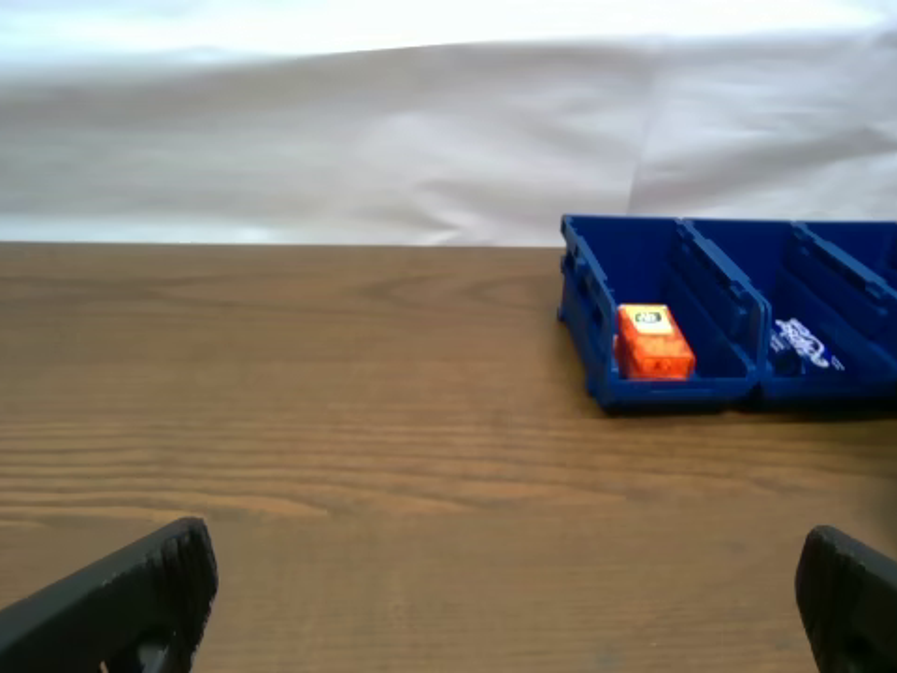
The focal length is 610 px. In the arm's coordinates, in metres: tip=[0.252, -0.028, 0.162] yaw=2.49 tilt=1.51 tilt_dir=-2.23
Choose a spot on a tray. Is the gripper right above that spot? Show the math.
Tray: pixel (733, 382)
Going straight down, the gripper lands: below the picture
Offset right in the picture ≈ 0.145 m
Offset up in the picture ≈ 0.263 m
Picture right, in the arm's axes = (cos(yaw), sin(yaw)) = (cos(2.49), sin(2.49)) = (-0.795, 0.606)
Picture up, in the arm's axes = (-sin(yaw), cos(yaw)) = (-0.606, -0.795)
Move = offset right × picture right + offset up × picture up = 0.145 × (-0.795, 0.606) + 0.263 × (-0.606, -0.795) = (-0.275, -0.121) m
Goal = tip + move = (0.252, -0.028) + (-0.275, -0.121) = (-0.023, -0.149) m
Length of the move = √((-0.275)² + (-0.121)²) = 0.300 m
Lined up (within 0.02 m)? 0.300 ≥ 0.02, so no
